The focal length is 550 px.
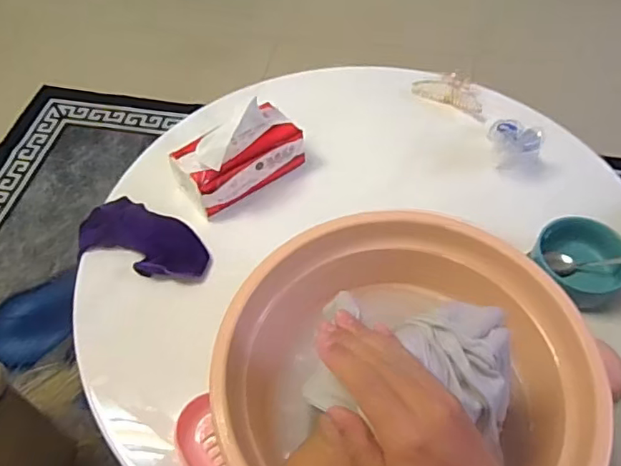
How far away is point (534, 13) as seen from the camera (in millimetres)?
1856

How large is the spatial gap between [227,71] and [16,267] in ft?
2.797

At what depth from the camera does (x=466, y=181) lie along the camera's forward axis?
85.7 cm

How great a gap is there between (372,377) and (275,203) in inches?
20.00

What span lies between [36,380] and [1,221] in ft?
1.480

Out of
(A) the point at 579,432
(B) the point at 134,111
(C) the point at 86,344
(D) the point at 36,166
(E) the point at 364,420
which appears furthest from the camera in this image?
(B) the point at 134,111

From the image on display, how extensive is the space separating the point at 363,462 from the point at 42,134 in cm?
144.4

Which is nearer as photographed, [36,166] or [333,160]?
[333,160]

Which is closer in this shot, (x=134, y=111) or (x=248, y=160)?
(x=248, y=160)

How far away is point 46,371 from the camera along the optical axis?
109.9 cm

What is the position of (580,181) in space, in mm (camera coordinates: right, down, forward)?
(396, -76, 813)

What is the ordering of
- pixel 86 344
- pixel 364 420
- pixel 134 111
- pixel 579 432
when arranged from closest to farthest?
pixel 364 420
pixel 579 432
pixel 86 344
pixel 134 111

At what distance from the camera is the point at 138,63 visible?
5.898ft

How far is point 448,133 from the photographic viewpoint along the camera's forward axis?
0.890 meters

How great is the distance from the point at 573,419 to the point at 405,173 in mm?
451

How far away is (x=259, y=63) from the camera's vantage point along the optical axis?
5.662 ft

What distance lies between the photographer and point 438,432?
1.123 feet

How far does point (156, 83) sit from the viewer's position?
1692mm

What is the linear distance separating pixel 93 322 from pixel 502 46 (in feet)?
5.402

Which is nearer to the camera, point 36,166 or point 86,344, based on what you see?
point 86,344

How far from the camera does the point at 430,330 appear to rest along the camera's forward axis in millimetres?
440

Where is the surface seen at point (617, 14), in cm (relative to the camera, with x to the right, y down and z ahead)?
(102.3, -72.9, 185.1)

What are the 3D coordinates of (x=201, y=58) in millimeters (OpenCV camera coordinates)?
(-351, -560, 1783)
